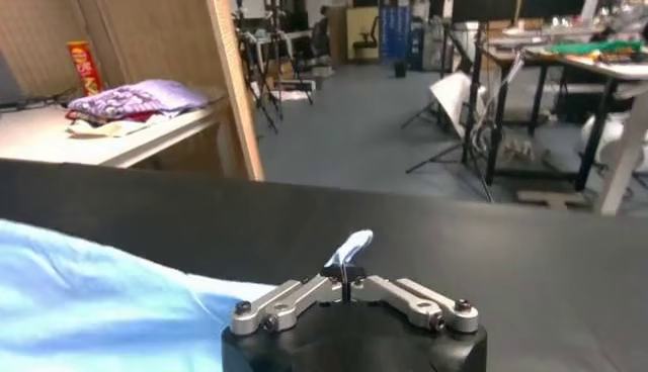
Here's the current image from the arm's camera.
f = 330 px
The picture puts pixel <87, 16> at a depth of 1.58 m.
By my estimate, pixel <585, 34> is 2.33 m from the camera.
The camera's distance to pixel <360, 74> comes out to 5.73 m.
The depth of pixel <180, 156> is 1.30 m.
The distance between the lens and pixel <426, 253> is 0.34 m.
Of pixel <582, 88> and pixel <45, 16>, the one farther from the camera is pixel <582, 88>.
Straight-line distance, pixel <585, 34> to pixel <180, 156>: 2.79 m.
